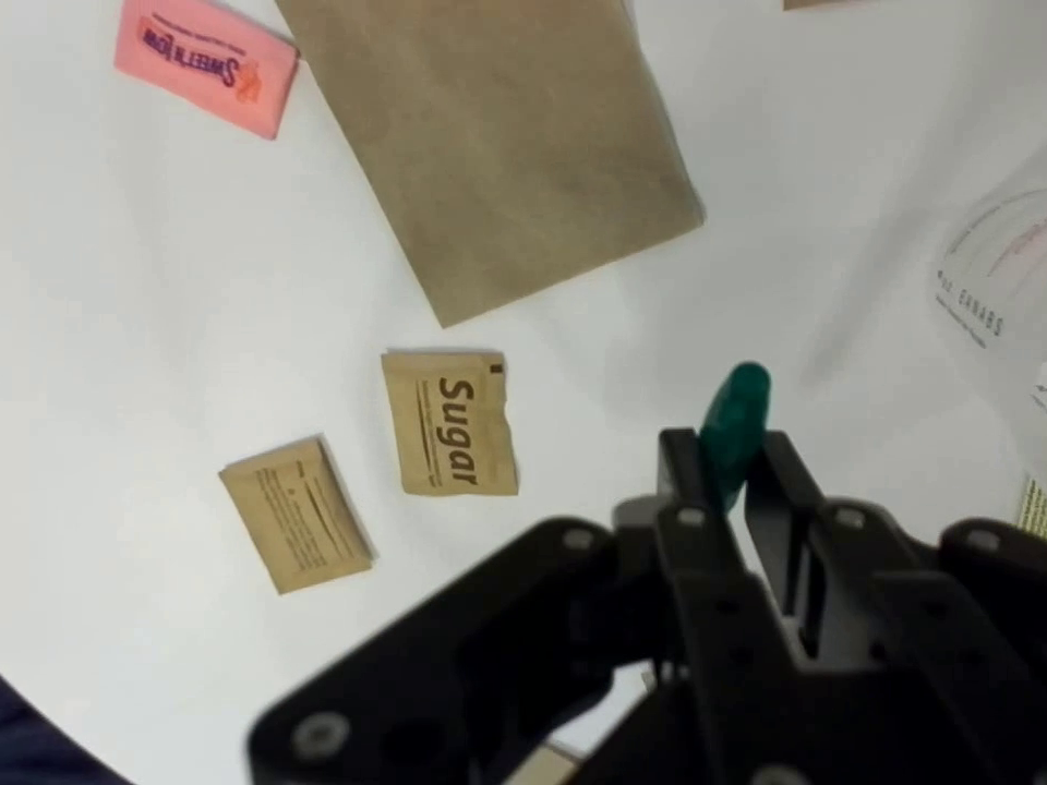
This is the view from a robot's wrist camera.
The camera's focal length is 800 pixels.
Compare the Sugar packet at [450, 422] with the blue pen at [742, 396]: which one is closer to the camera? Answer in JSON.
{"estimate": "blue pen"}
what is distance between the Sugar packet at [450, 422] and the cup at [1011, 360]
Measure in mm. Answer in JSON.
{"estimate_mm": 197}
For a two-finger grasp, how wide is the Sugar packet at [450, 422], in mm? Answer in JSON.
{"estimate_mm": 45}
